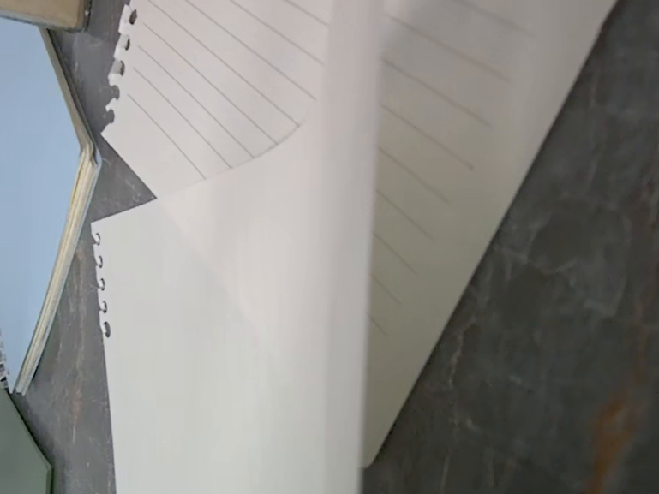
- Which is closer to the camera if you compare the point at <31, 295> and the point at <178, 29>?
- Checking the point at <31, 295> against the point at <178, 29>, the one with less depth is the point at <178, 29>.
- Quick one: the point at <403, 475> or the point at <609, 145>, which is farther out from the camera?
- Checking the point at <609, 145> against the point at <403, 475>, the farther from the camera turns out to be the point at <403, 475>.
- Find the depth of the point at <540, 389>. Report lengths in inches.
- The camera sees the point at <540, 389> at a depth of 4.1 in.
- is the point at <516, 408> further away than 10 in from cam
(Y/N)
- N
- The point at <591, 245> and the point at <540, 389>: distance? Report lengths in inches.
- The point at <591, 245> and the point at <540, 389> sit about 1.0 in from each other.
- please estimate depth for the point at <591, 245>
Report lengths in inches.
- The range from the camera to the point at <591, 245> is 3.8 in.
